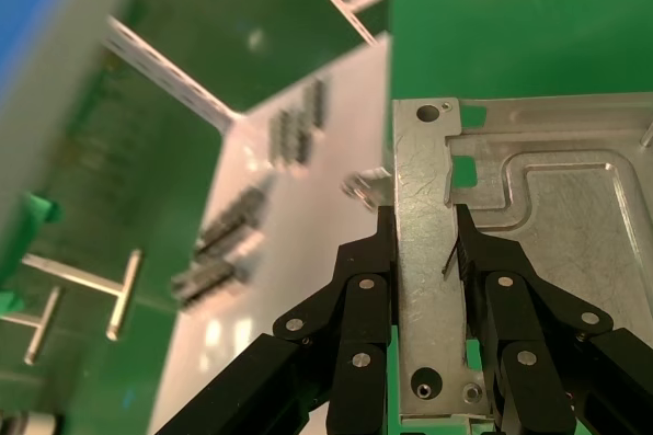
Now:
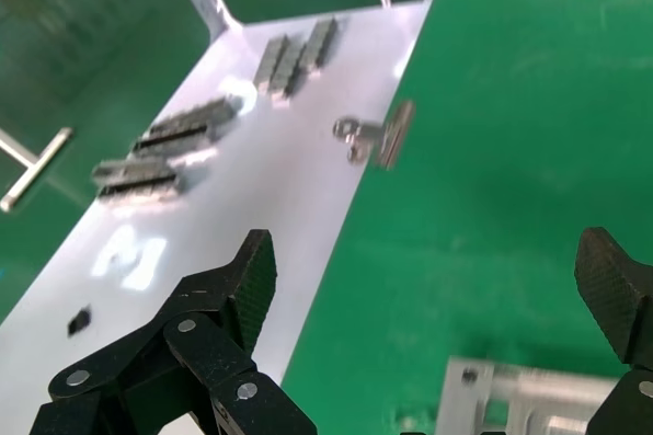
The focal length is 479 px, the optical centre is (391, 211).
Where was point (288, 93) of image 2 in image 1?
[302, 162]
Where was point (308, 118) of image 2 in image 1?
[326, 180]
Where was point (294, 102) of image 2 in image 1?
[310, 168]
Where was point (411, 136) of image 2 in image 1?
hidden
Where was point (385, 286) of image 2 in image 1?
hidden
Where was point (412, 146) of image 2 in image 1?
hidden
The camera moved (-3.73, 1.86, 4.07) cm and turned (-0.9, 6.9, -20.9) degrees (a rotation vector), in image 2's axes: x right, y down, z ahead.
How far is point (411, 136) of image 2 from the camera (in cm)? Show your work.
In image 1: hidden, so can't triangulate
Estimated depth ≈ 38.0 cm
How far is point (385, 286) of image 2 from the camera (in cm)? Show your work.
In image 1: hidden, so can't triangulate
Estimated depth ≈ 30.5 cm
